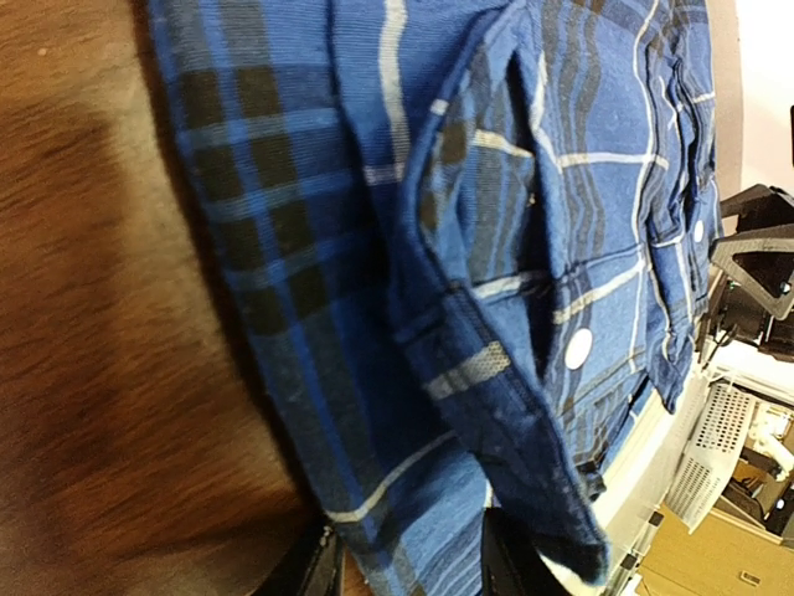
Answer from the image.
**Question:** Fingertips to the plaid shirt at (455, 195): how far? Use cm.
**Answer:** I estimate 8 centimeters.

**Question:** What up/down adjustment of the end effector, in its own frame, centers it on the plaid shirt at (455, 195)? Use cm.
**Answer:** Shift 8 centimeters up.

